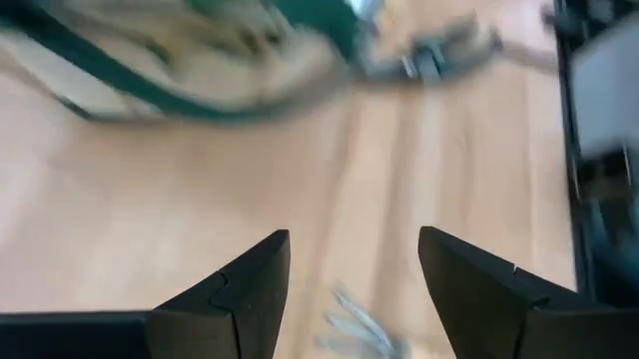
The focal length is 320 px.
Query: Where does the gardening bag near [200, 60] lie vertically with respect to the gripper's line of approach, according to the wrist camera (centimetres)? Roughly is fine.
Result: 6 cm up
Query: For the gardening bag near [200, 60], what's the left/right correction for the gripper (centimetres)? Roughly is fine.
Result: 11 cm to the left
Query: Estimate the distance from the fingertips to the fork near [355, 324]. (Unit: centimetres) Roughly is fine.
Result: 15 cm
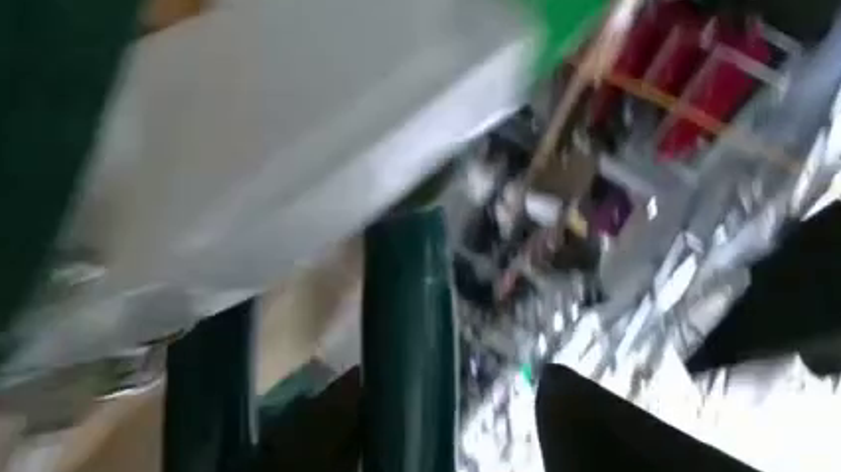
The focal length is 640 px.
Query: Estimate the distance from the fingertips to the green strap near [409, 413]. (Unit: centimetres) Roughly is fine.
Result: 3 cm
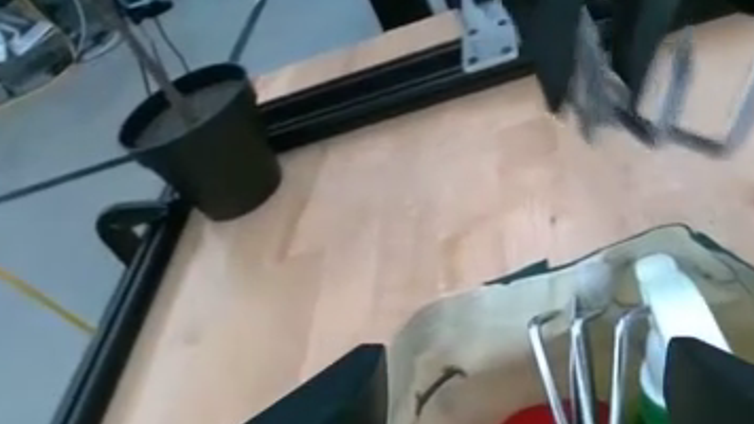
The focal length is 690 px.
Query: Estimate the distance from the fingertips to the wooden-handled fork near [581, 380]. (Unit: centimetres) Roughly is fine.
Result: 13 cm
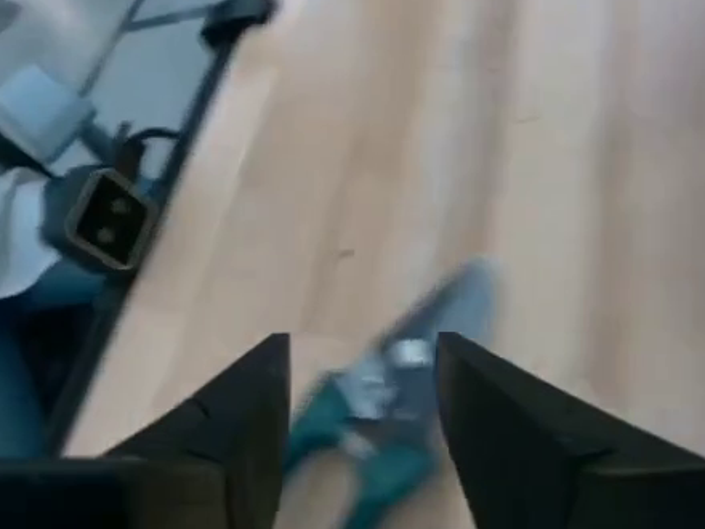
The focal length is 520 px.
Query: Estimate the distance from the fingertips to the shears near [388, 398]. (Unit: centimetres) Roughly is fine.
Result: 8 cm
